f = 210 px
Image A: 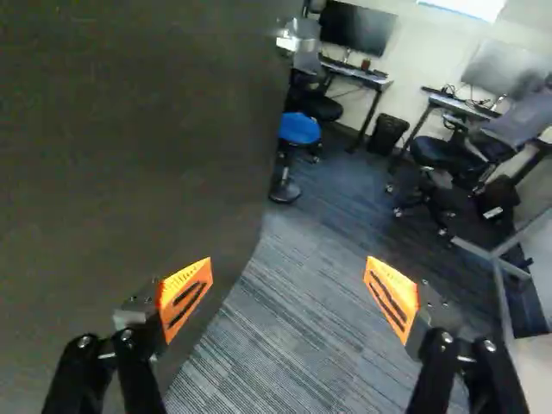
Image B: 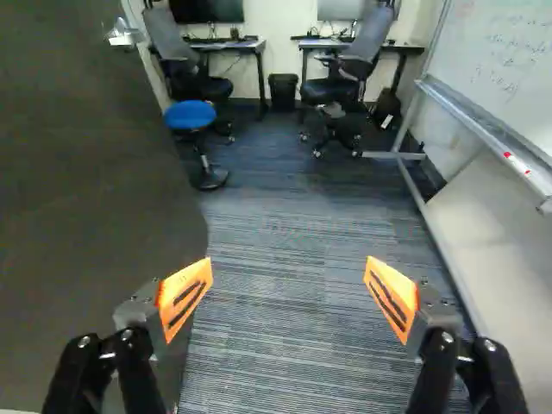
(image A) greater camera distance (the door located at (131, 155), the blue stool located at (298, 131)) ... the blue stool
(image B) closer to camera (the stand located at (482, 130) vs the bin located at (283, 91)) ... the stand
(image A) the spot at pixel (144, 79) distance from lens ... 23.4 centimetres
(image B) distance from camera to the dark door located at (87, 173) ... 44.4 centimetres
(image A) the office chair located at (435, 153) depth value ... 144.8 centimetres
